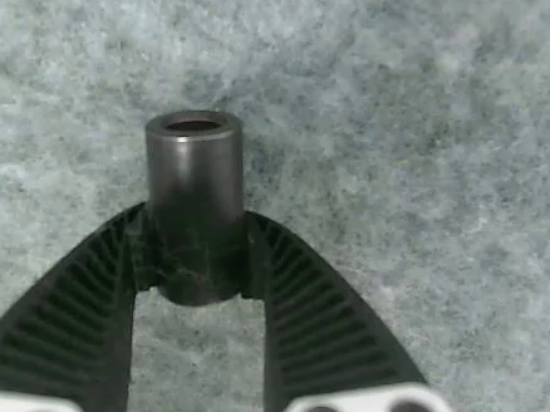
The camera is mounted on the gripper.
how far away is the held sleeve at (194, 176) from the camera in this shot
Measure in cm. about 10.4 cm
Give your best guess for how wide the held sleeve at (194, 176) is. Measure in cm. about 1.9 cm
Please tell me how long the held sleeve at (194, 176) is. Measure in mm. about 38 mm
